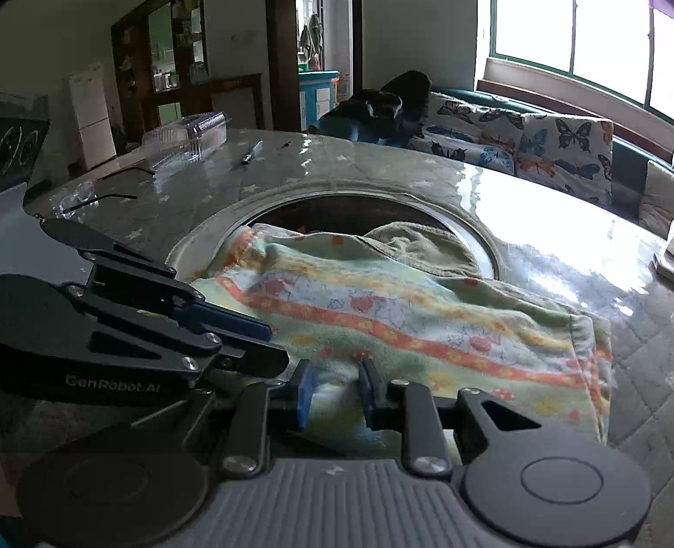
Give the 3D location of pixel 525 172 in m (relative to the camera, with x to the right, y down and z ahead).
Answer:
(0.998, -0.550, 1.455)

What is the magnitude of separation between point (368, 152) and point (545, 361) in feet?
1.540

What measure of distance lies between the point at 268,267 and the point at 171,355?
0.502 ft

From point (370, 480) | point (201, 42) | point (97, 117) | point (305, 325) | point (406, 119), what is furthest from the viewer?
point (97, 117)

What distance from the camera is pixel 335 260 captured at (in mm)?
252

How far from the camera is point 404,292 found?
0.691 feet

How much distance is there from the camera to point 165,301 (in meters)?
0.153

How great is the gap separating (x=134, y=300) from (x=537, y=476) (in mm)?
177

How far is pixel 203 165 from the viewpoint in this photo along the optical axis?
522mm

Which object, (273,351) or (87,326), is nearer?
(87,326)

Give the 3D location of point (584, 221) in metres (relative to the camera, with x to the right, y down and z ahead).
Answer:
(0.359, -0.082, 0.366)

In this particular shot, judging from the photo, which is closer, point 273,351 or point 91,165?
point 273,351

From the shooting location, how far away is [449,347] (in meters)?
0.175

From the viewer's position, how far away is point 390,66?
1862 mm

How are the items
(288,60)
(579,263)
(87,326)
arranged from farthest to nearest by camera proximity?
1. (288,60)
2. (579,263)
3. (87,326)

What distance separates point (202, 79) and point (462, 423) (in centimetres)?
341.3

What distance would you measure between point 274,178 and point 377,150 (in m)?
0.218

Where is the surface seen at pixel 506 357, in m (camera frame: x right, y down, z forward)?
(0.101, 0.049, 0.170)

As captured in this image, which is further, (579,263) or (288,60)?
(288,60)

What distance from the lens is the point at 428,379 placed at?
15.8 cm

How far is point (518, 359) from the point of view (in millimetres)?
169

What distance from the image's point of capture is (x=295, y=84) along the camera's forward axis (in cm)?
255.4

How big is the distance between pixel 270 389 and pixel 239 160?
0.522m
